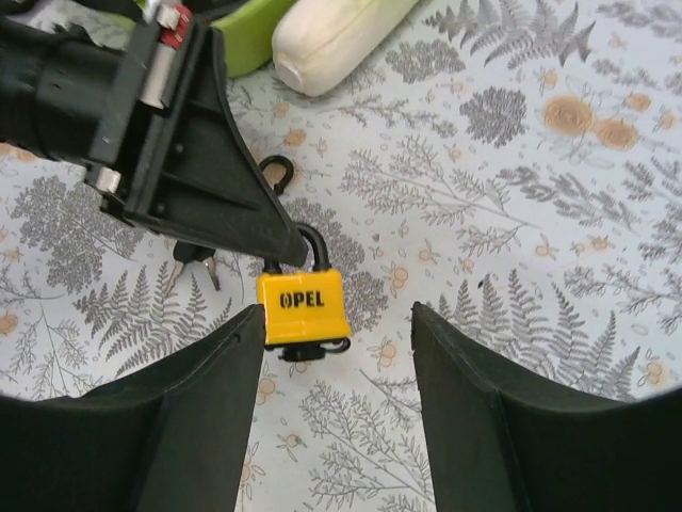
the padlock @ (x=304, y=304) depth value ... 210 mm
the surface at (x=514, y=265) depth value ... 316 mm
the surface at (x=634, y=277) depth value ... 299 mm
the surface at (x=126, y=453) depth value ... 55 mm
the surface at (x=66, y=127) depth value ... 184 mm
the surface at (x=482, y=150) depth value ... 354 mm
